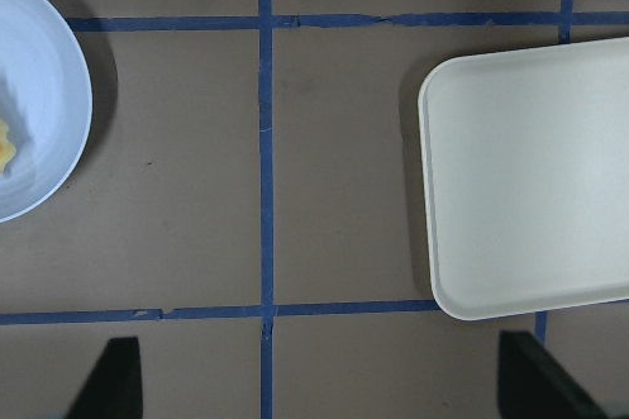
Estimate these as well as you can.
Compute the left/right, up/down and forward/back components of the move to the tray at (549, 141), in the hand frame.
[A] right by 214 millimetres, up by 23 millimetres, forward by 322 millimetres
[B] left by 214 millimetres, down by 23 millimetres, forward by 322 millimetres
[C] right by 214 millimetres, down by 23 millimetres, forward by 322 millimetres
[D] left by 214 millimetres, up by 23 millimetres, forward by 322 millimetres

A

